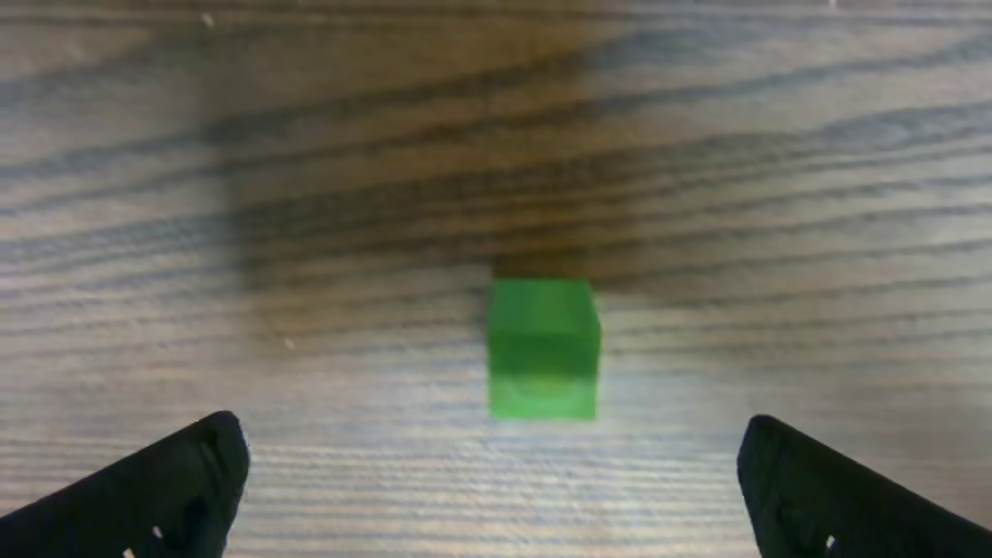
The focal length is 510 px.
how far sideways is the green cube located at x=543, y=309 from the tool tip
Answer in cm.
I'd say 1.1 cm to the right.
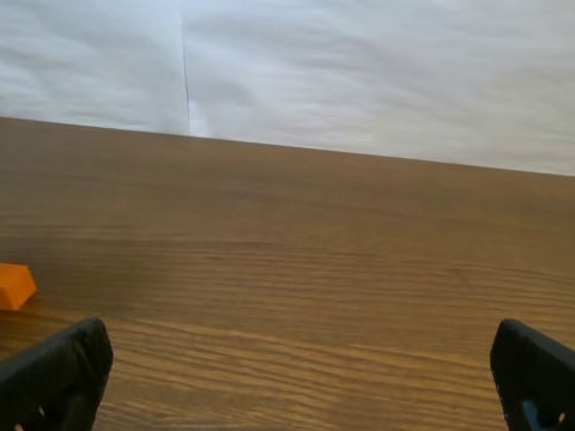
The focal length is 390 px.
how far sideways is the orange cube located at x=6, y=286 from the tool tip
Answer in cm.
I'd say 23.3 cm to the left.
